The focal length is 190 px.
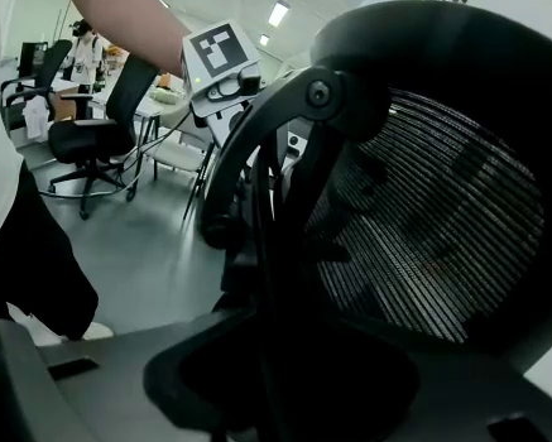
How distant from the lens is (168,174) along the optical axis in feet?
5.638

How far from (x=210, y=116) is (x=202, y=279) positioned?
42.34 inches

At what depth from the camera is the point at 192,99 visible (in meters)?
0.192

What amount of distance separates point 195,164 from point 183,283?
2.537 ft

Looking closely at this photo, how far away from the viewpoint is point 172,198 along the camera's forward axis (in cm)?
149.7

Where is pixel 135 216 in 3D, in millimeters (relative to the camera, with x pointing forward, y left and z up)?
(1176, 980, 28)

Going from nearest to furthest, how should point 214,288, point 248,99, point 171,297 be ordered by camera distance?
point 248,99
point 171,297
point 214,288

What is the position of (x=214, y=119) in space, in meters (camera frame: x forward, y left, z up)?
(0.211, 0.076, 0.123)

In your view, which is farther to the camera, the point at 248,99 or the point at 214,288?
the point at 214,288

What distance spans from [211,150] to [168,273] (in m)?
0.861

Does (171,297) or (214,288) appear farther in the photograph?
(214,288)

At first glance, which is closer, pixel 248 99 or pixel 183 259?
pixel 248 99

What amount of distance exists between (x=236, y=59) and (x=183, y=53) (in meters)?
0.062

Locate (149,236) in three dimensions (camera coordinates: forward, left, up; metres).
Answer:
(1.128, 0.825, -0.105)

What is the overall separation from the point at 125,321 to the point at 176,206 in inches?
37.58

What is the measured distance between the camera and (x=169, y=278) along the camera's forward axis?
99.8 centimetres

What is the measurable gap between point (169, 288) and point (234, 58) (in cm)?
109.6

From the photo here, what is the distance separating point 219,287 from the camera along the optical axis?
111.5 centimetres

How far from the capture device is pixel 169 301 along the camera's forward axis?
90.0cm

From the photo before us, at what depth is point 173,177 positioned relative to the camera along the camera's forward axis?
68.15 inches

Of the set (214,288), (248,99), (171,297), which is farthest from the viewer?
(214,288)

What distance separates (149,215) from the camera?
1.252m

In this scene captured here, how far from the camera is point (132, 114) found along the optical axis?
3.049ft
